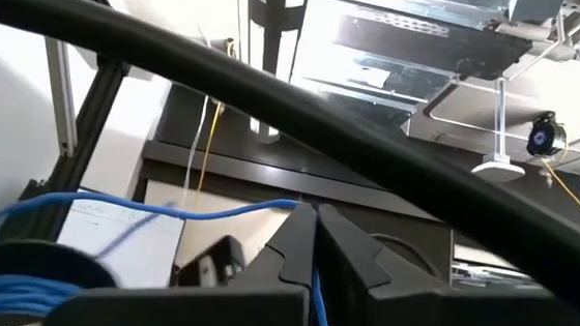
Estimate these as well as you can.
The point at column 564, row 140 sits 2.93 meters from the camera.
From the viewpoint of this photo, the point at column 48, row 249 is 0.12 meters away.
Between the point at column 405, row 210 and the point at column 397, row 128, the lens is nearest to the point at column 397, row 128.
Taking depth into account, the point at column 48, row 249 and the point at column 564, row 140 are 3.76 meters apart.
